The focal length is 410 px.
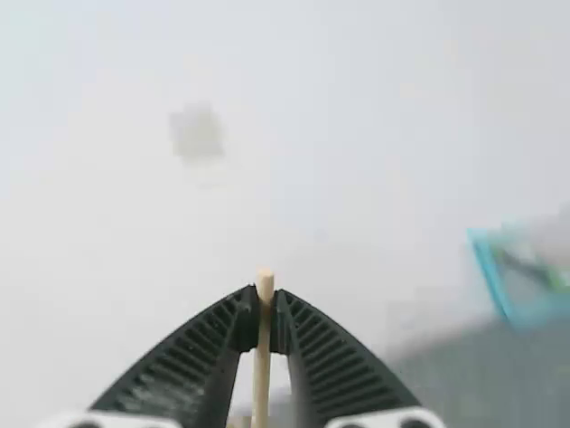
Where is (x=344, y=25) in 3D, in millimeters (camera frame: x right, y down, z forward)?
(68, -215, 467)

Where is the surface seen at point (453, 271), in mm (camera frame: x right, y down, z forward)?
(238, 82, 574)

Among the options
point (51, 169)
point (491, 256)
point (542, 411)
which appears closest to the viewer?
point (542, 411)

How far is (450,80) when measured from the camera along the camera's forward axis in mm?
498

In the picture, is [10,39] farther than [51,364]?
No

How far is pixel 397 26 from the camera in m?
0.474

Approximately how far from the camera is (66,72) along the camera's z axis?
459 mm

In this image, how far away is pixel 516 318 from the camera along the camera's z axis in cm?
53.6

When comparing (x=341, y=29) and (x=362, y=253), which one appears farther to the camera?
(x=362, y=253)

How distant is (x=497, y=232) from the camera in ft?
1.846

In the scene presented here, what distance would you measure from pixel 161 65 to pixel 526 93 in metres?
0.448

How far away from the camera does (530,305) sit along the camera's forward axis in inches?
21.50

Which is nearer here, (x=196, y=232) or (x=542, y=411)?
(x=542, y=411)

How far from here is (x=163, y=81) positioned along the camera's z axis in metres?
0.470

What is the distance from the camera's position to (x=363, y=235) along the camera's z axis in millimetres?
548

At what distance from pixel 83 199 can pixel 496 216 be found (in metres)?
0.540

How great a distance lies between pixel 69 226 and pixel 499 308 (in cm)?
58.4

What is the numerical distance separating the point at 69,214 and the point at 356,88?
383mm

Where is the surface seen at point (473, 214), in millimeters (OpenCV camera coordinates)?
(258, 1, 552)

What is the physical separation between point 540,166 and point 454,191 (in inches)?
4.75

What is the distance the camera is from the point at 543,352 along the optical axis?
1.537ft

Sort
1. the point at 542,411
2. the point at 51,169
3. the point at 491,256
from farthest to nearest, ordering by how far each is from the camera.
the point at 491,256 → the point at 51,169 → the point at 542,411

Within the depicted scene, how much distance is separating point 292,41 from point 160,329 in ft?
1.346
